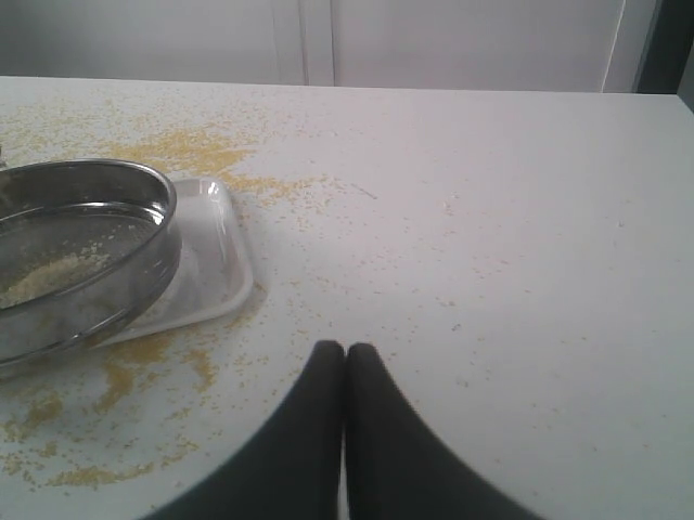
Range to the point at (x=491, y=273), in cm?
~39.4 cm

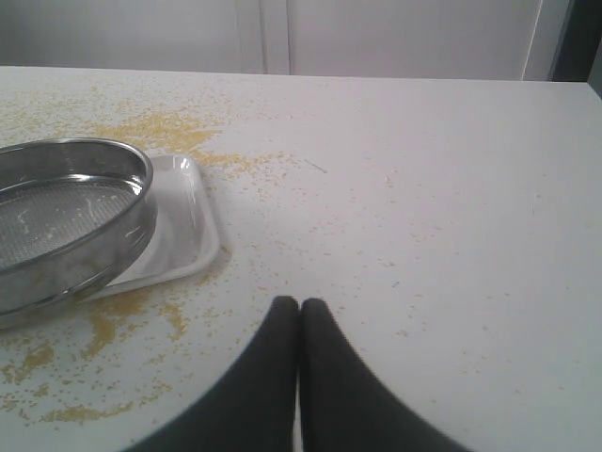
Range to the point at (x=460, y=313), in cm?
~32.8 cm

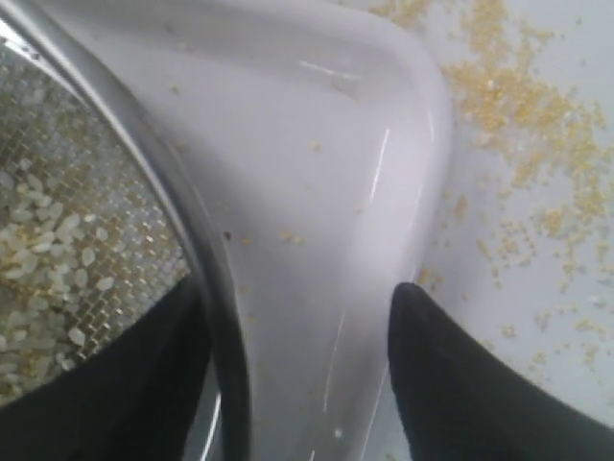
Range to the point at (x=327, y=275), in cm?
~14.1 cm

